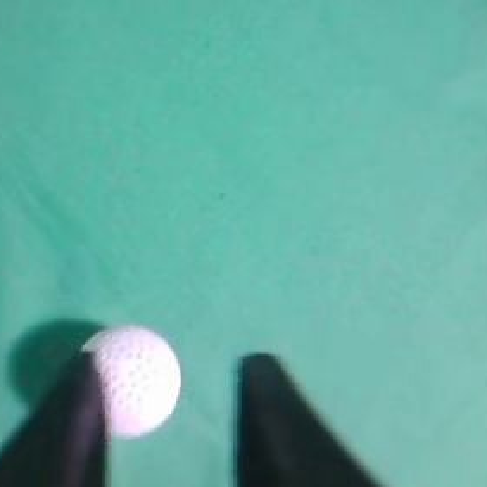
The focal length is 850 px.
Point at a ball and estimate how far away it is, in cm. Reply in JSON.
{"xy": [137, 380], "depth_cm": 29.8}
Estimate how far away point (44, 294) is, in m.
0.34
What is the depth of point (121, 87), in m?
0.38
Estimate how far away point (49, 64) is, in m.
0.38
